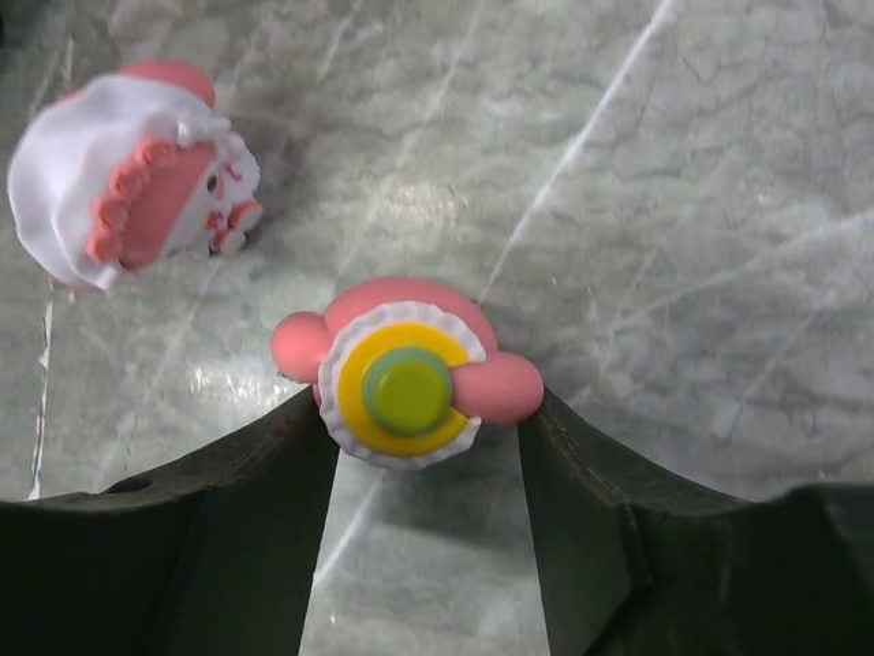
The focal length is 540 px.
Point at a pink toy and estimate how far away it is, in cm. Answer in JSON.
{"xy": [129, 171], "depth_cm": 10.9}
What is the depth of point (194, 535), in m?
0.07
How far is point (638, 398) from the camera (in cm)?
14.6
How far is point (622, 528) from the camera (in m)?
0.06
